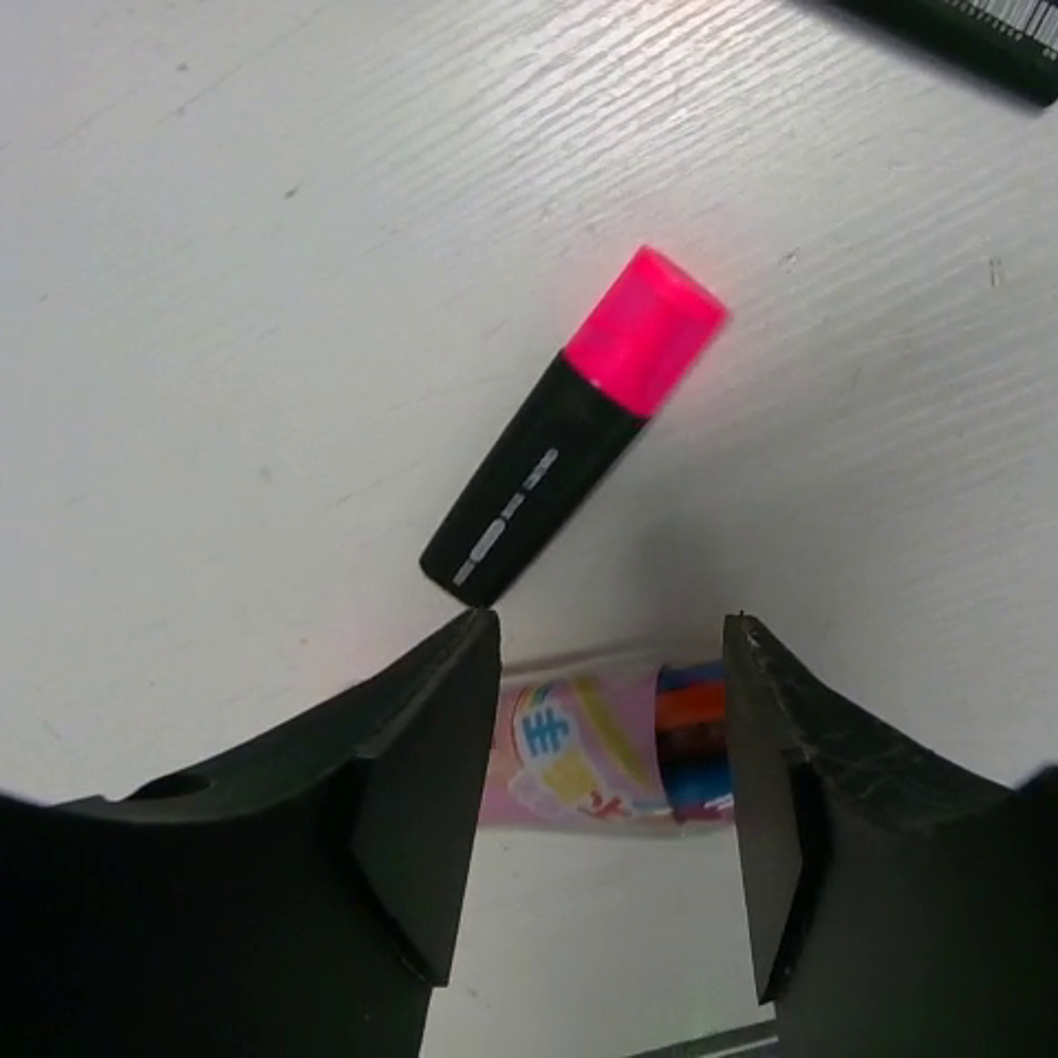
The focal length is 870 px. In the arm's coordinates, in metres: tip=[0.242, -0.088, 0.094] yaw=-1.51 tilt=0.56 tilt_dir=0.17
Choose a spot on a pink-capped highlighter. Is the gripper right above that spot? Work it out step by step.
Pink-capped highlighter: at (651, 325)
Spot straight below the gripper: (644, 496)
Error right in the picture: about 0.003 m
Error up in the picture: about 0.046 m
Picture right, in the arm's axes = (cos(yaw), sin(yaw)) = (cos(-1.51), sin(-1.51)) = (0.061, -0.998)
Picture up, in the arm's axes = (-sin(yaw), cos(yaw)) = (0.998, 0.061)
Move = error right * picture right + error up * picture up = 0.003 * (0.061, -0.998) + 0.046 * (0.998, 0.061) = (0.046, 0.000) m
New position = tip + move = (0.242, -0.088) + (0.046, 0.000) = (0.288, -0.088) m
Length of the move = sqrt(0.046^2 + 0.000^2) = 0.046 m
Lined up (within 0.02 m)? 0.046 >= 0.02, so no
